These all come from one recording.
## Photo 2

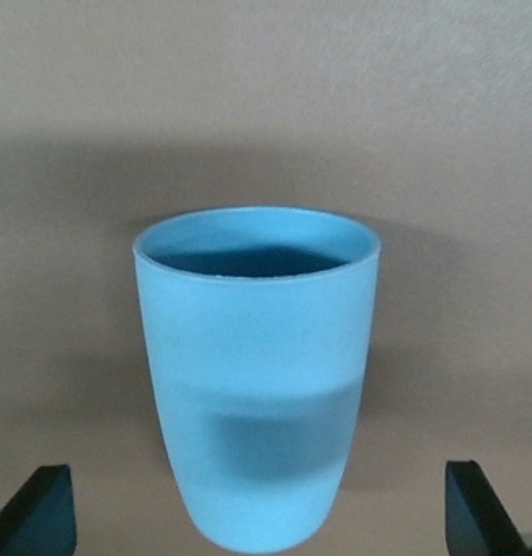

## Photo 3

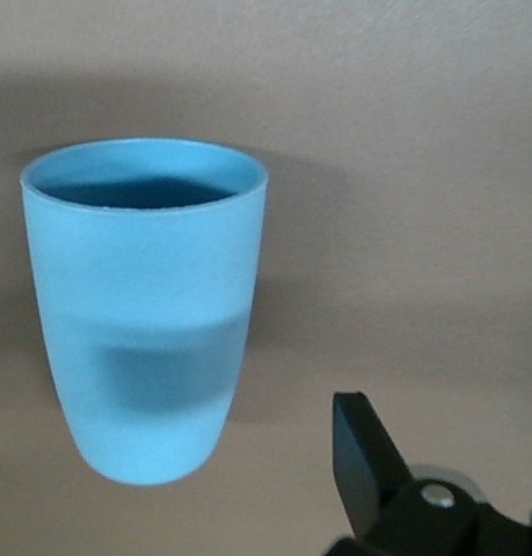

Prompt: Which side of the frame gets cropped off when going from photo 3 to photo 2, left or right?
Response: Right.

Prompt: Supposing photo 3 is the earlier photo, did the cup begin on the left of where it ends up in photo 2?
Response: Yes.

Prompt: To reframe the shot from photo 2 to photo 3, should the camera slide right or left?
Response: Right.

